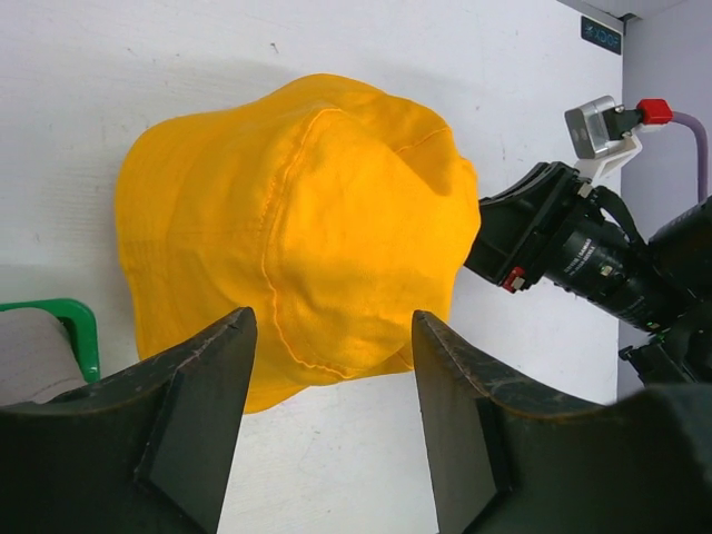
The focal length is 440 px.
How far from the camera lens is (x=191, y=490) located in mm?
94

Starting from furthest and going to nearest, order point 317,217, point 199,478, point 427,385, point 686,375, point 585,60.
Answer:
point 585,60, point 686,375, point 317,217, point 427,385, point 199,478

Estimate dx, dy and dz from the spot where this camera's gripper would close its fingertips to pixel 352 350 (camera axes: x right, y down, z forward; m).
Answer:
(0.007, 0.018, 0.044)

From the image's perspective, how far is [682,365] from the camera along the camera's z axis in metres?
0.300

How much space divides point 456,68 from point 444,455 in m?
0.521

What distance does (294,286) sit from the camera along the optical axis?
0.181m

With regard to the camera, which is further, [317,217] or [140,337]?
[140,337]

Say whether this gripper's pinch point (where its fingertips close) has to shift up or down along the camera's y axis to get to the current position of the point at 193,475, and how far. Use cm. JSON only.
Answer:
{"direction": "down", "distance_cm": 2.8}

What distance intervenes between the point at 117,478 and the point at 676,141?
863 millimetres

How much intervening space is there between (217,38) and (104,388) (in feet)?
1.261

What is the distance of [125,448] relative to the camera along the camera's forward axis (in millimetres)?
67

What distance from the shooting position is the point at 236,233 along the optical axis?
191 mm

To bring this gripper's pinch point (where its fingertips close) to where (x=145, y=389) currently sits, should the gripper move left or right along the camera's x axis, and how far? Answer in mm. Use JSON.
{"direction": "left", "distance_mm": 32}

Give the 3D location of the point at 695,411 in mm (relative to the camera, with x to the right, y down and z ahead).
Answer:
(27, 11, 33)

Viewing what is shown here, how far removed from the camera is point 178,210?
226 millimetres

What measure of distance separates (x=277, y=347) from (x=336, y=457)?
0.307m

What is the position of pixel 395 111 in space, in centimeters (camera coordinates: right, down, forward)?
(2.5, -8.4, 23.0)

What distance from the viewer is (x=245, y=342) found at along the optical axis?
0.140m

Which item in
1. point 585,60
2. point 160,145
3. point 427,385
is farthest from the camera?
point 585,60

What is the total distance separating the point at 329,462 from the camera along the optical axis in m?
0.450

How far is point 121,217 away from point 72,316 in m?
0.081

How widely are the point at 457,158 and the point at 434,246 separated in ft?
0.181

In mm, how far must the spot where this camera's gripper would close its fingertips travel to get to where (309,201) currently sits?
56

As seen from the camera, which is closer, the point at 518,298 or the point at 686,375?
the point at 686,375

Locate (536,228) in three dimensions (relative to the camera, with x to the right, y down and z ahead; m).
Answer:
(0.139, -0.031, 0.320)

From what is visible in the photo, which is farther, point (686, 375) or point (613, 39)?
point (613, 39)

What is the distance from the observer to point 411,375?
1.640 ft
